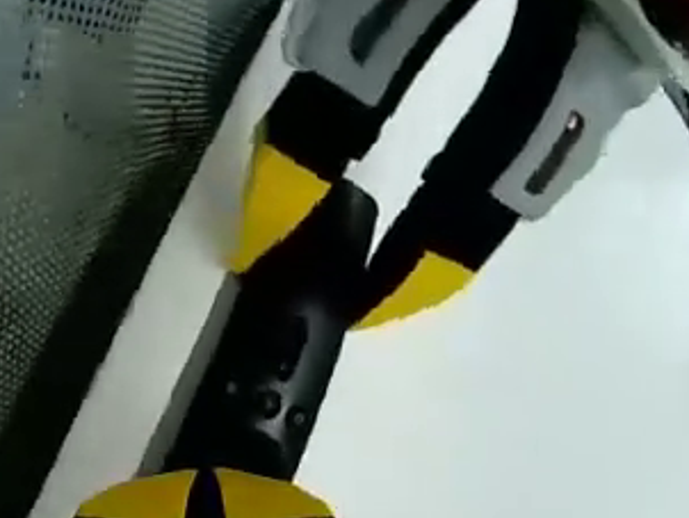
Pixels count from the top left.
If I'm looking through this camera, how far away is the surface at (254, 482)? Measure in mm. Roughly is fine. Write numbers in words.
ninety-seven millimetres

Of the surface at (466, 427) and the surface at (297, 17), which lies nearer to the camera?
the surface at (297, 17)

Q: distance between the surface at (466, 427) and the surface at (297, 17)? Measure in mm. Roughly is fine. Write numbers in words.
one hundred sixty-eight millimetres

Checking: how far is the surface at (254, 482) from the surface at (409, 345)? Measure in mm. Roughly is fine. Write numbers in words.
one hundred one millimetres

Please determine whether the surface at (596, 133) is closer to the camera than the surface at (288, 496).
no

How much distance separates the camera from the surface at (388, 85)? Measure in mm. Roughly is fine. Write numbers in words.
one hundred eight millimetres

How far does the surface at (409, 345) lie from the point of view of this shot? Measure in mm. Roughly is fine. Write numbers in words.
one hundred eighty-six millimetres

How far is the surface at (388, 85) to the surface at (596, 133)? Measure in mm. Roughly is fine. Write numbers in words.
sixty-three millimetres

